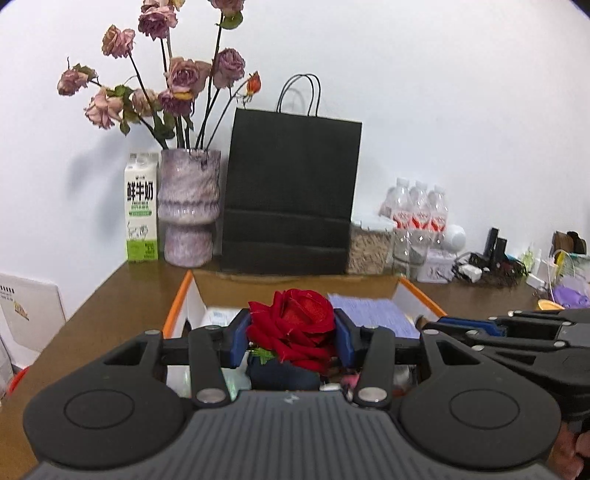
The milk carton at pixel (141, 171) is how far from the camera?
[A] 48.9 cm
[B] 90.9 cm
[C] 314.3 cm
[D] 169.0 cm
[A]

